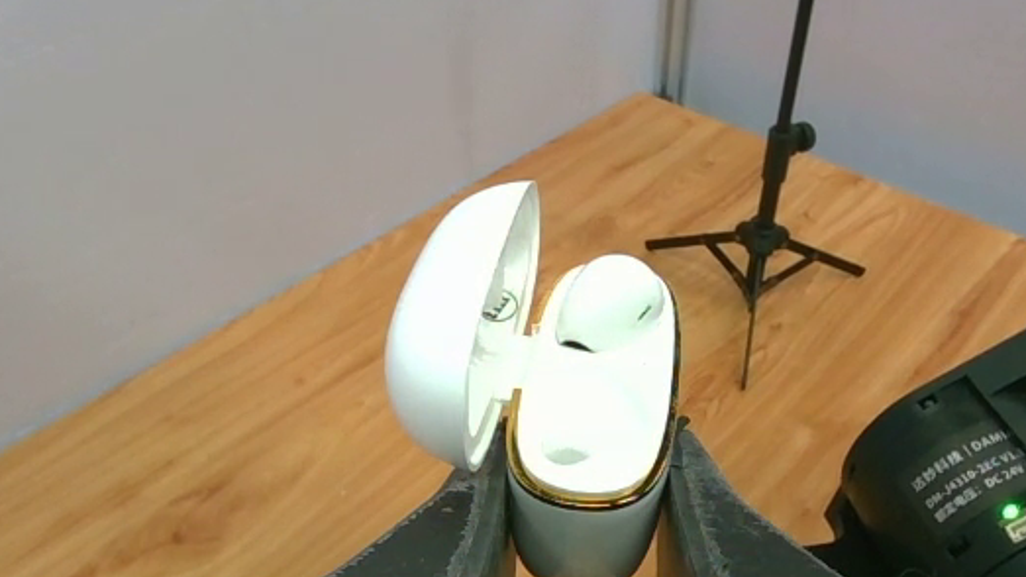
**How broad is the earbud seen at (611, 311)?**
Something like 14mm.

**Along the viewing direction, how far away is the white charging case seen at (477, 364)?**
The camera is 111mm from the white charging case seen at (477, 364).

**depth of the earbud seen at (611, 311)**
The depth is 130mm.

**Please compute the straight-line distance between the white charging case seen at (477, 364) and the earbud seen at (611, 311).**
Estimated: 27mm.

